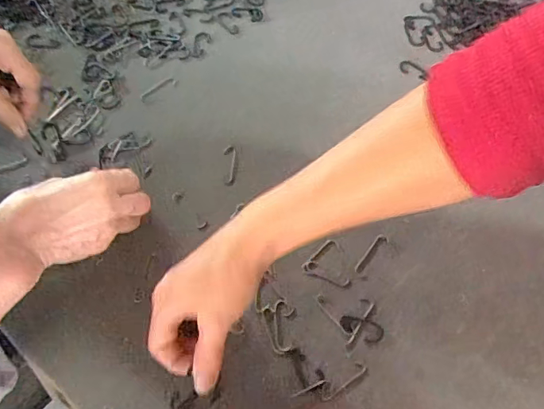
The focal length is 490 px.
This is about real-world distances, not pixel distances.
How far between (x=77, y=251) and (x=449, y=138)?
26.9 centimetres

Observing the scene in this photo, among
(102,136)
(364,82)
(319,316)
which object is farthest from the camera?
(364,82)

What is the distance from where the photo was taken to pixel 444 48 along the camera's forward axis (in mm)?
563

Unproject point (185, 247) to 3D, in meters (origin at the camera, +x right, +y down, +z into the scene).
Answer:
(-0.078, 0.039, 0.436)

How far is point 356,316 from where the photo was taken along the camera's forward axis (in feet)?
1.35

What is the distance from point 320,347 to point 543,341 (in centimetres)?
19.0

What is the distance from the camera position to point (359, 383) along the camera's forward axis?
0.38 meters

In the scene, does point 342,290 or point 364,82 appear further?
point 364,82

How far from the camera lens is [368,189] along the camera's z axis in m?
0.29

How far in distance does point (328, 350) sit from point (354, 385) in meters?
0.03

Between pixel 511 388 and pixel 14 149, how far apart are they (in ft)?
1.58

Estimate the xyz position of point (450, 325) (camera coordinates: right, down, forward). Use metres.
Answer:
(0.151, 0.103, 0.412)

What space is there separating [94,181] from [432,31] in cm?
42.8

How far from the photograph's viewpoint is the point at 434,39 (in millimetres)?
565

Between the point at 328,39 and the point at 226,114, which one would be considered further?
the point at 328,39

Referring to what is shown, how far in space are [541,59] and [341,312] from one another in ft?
0.81

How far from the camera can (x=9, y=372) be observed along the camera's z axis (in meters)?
0.37

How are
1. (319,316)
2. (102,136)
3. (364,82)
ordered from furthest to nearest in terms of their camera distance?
1. (364,82)
2. (102,136)
3. (319,316)

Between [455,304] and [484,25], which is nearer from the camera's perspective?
[455,304]

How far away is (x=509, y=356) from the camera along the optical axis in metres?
0.40

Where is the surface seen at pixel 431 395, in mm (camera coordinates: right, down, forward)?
(126, 150, 384)

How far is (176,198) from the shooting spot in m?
0.45

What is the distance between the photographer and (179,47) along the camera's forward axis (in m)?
0.54
